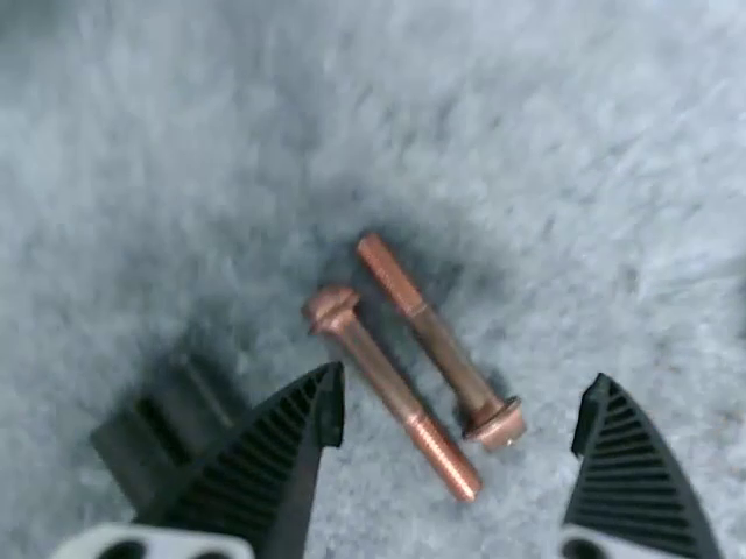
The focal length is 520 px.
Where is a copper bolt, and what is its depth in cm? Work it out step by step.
Pixel: (328, 309)
Endpoints: (318, 293), (480, 482)
Apparent size = √((480 - 318)² + (482 - 293)²) = 249 px
Physical size ≈ 7.3 cm
Depth = focal length · physical size / apparent size = 520 · 7.3 / 249 = 15.2 cm
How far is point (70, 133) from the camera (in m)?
0.170
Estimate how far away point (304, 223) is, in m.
0.170
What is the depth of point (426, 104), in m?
0.182
